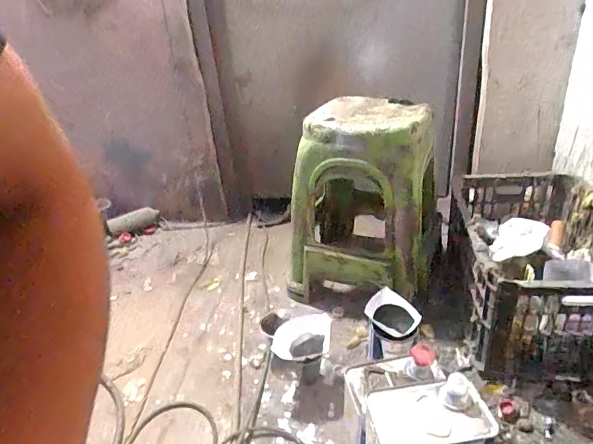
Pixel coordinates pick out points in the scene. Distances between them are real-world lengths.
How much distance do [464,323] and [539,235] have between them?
0.912 ft

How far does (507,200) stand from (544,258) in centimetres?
28.8

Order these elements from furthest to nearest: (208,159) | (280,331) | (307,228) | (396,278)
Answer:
(208,159)
(307,228)
(396,278)
(280,331)

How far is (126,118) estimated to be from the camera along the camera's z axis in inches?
64.20

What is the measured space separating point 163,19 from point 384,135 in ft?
2.861

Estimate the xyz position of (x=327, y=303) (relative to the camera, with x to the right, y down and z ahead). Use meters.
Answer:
(0.089, 0.236, 1.239)

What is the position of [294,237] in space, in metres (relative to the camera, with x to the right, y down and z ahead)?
(-0.005, 0.046, 1.283)

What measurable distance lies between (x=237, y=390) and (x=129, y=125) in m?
1.097

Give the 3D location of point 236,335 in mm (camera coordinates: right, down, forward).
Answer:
(-165, 311, 1174)

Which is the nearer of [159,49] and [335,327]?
[335,327]

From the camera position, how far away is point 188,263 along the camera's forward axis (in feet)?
4.944

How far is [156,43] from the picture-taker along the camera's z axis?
1.443 m

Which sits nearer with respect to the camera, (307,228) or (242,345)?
(242,345)

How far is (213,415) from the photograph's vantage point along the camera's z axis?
0.955 meters

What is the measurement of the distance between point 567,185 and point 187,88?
4.095 feet

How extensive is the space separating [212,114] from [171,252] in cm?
52.8

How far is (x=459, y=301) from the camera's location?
1038 millimetres

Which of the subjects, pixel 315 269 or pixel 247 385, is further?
pixel 315 269

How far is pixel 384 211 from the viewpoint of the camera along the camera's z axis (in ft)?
3.687

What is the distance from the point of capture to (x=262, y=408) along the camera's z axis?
38.15 inches

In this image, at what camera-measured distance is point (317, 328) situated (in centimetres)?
100.7

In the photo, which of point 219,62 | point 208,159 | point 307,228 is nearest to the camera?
point 307,228

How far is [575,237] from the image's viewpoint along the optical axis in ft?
4.204
